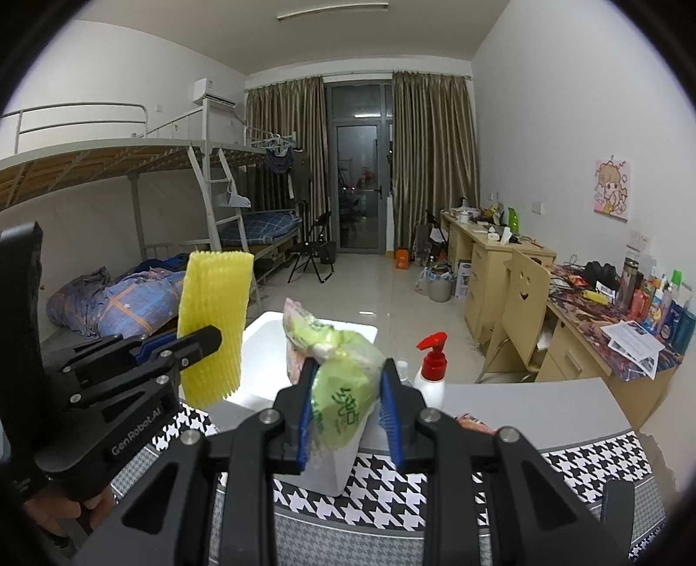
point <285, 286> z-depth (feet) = 9.5
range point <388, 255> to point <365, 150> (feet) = 5.2
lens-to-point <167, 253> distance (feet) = 7.0
